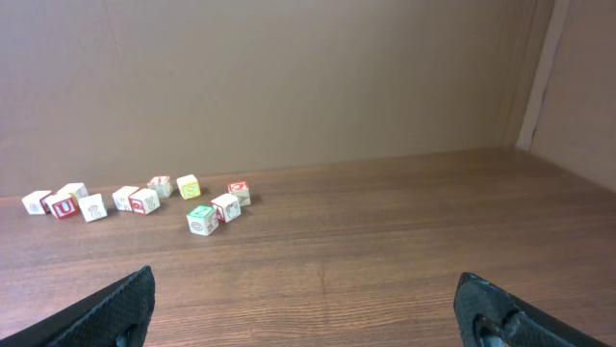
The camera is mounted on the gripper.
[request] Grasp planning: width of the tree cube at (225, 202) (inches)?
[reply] 1.3
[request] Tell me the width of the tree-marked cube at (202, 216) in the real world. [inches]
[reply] 1.5
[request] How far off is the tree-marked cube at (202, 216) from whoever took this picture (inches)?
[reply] 16.9
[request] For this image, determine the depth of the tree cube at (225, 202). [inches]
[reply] 18.1
